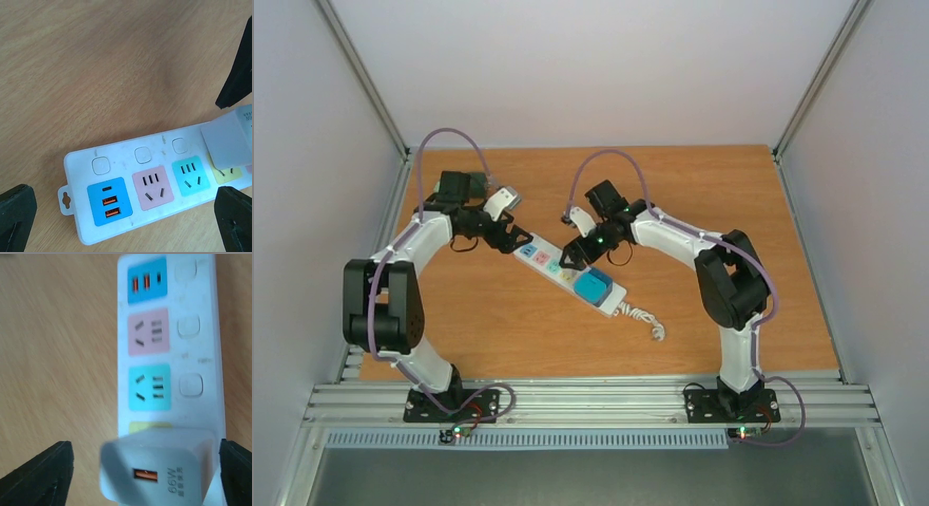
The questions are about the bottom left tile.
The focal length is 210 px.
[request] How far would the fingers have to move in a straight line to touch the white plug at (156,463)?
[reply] 0.008 m
